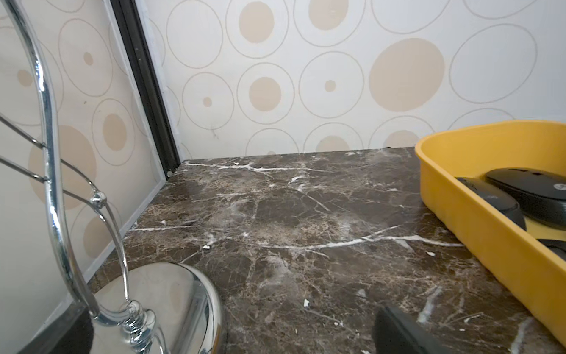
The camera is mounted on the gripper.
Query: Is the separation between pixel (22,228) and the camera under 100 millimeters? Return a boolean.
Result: false
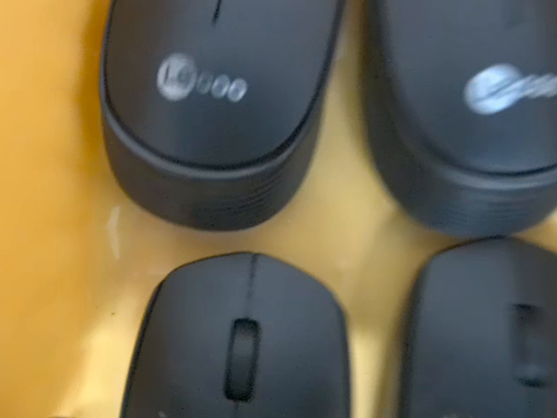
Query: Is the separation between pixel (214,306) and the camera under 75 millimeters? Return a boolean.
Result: false
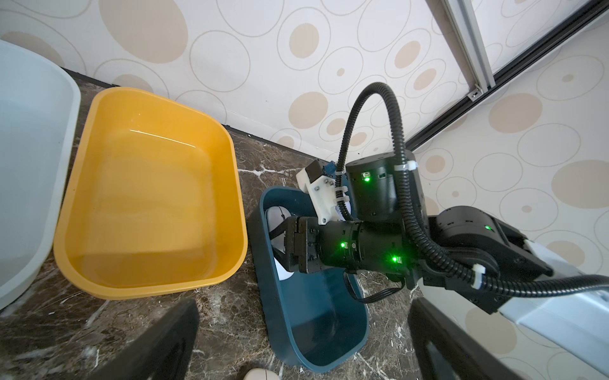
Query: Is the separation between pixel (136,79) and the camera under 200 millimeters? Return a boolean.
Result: false
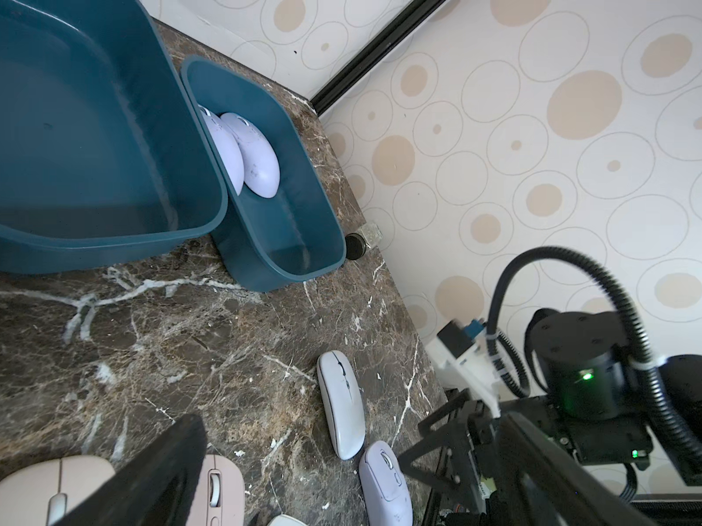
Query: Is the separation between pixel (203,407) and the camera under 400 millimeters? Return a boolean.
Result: true
